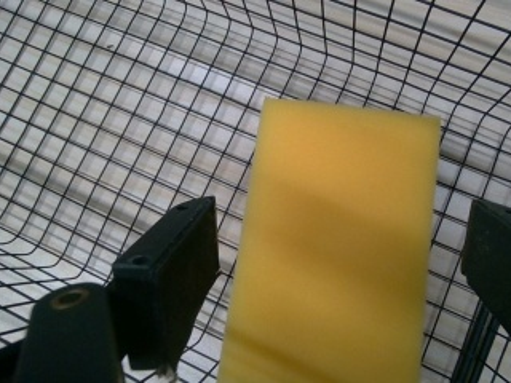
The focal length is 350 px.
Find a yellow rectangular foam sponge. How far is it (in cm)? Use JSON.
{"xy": [326, 310], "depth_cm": 11.9}
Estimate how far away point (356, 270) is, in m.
0.120
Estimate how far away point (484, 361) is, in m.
0.141
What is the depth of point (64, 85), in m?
0.179
